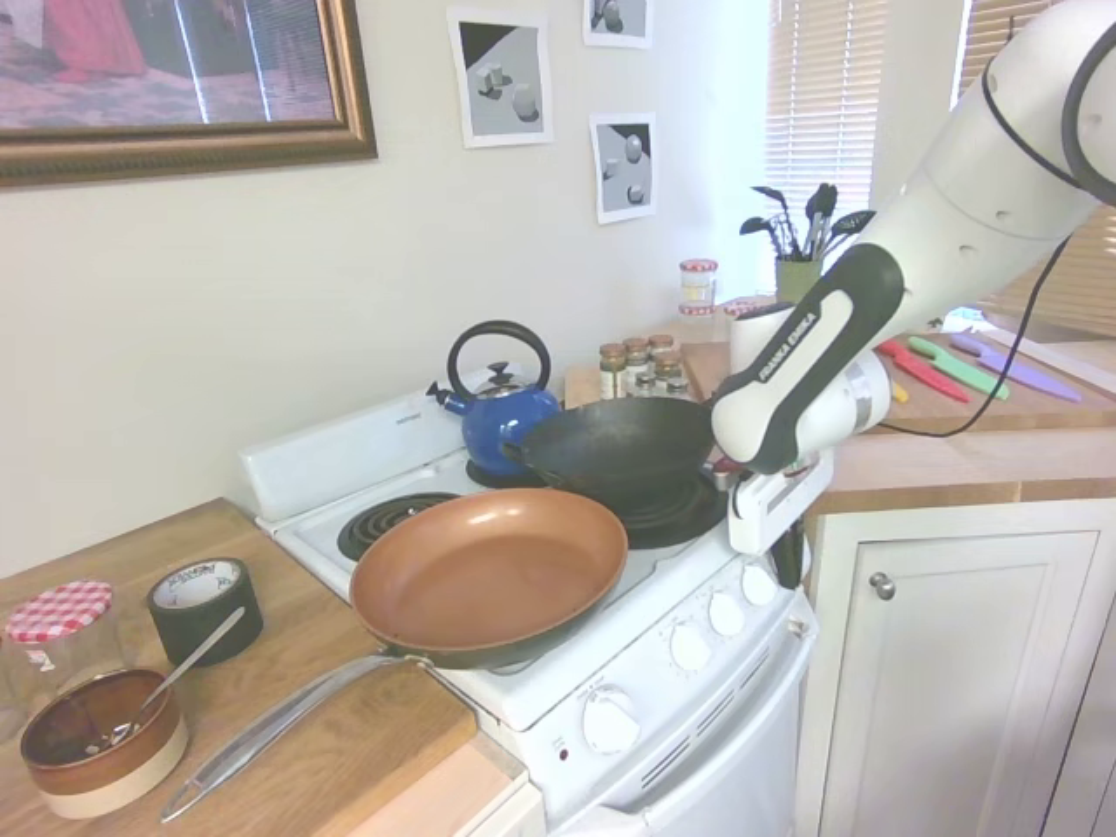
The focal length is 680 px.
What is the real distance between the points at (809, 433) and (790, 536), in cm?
23.6
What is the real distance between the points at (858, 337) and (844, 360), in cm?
2.4
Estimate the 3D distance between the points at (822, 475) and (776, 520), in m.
0.11
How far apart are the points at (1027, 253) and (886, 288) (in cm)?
8.6
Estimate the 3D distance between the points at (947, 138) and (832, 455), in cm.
45.8
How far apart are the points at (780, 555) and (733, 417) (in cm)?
27.7
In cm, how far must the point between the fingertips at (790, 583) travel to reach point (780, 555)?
5.0
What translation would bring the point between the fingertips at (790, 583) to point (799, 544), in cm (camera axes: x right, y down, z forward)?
0.4, -5.1, -2.0
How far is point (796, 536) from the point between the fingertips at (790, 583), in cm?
7.0
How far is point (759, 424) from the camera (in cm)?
60.7
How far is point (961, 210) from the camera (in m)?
0.45
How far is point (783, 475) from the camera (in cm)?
76.3
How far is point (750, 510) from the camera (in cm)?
72.6
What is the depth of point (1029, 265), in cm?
46.7
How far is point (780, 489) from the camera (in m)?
0.77
